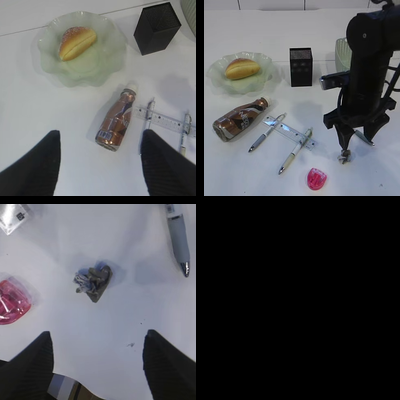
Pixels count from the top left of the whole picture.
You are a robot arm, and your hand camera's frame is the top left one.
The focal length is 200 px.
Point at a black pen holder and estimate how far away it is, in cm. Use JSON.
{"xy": [157, 28], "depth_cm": 47.1}
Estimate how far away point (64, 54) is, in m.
0.503
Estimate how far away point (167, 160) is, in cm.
8.4
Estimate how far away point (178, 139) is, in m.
0.495
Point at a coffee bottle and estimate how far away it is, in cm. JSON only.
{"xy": [115, 120], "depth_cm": 44.7}
